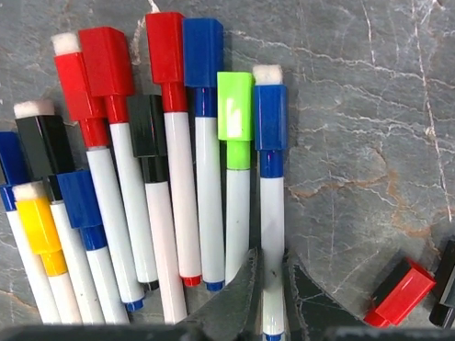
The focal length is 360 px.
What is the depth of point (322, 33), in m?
0.13
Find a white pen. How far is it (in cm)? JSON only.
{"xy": [271, 127], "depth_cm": 12.7}
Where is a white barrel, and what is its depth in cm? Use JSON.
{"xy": [32, 261], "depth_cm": 15.8}
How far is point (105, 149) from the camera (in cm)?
14.3
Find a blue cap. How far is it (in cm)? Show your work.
Location: (201, 31)
Opposite edges: (203, 18), (203, 87)
Apparent size = 87 − 18 = 69 px
Actual size ≈ 2.3 cm
Depth = focal length × actual size / apparent size = 360 × 2.3 / 69 = 12.0 cm
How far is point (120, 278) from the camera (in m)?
0.15
